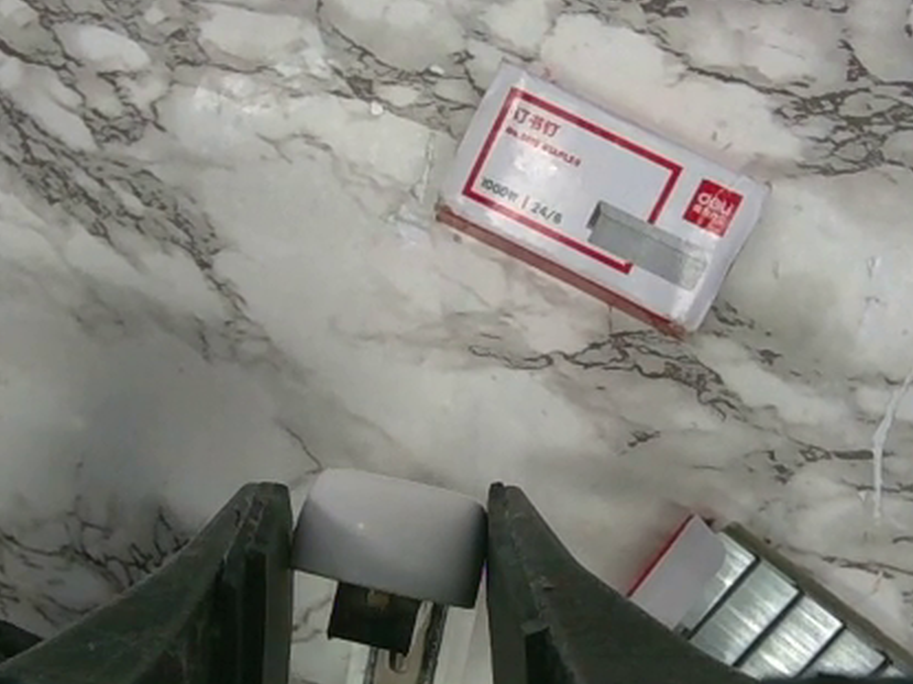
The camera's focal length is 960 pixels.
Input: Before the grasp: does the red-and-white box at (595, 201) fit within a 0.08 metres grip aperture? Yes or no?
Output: yes
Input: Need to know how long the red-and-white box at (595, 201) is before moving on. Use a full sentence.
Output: The longest side of the red-and-white box at (595, 201) is approximately 0.07 metres.
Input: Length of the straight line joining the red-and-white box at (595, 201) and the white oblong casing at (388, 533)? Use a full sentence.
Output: The real-world distance between the red-and-white box at (595, 201) and the white oblong casing at (388, 533) is approximately 0.10 metres.
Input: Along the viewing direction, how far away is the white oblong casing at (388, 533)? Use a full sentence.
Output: The distance between the lens and the white oblong casing at (388, 533) is 0.16 metres.
